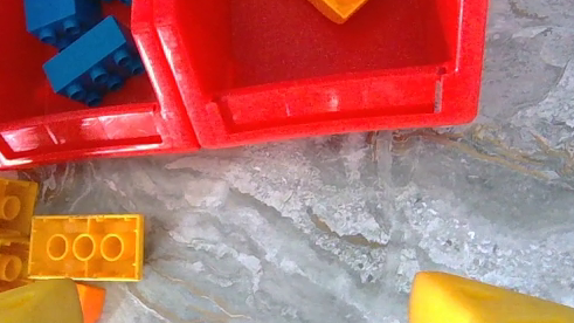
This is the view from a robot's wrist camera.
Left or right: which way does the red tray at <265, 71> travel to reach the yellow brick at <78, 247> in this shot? left
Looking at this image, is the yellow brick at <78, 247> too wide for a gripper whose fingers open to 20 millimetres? yes
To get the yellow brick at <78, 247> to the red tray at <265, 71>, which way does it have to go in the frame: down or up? up
